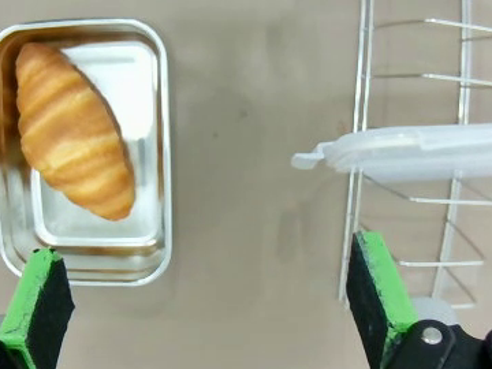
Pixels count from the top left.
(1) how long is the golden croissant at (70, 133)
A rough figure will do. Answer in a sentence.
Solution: The true length of the golden croissant at (70, 133), not its pixel size, is 132 mm.
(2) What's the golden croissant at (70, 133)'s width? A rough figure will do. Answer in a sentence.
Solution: The span of the golden croissant at (70, 133) from edge to edge is 71 mm.
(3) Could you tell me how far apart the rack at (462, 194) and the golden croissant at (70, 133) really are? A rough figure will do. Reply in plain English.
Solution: Straight-line distance, the rack at (462, 194) to the golden croissant at (70, 133): 322 mm.
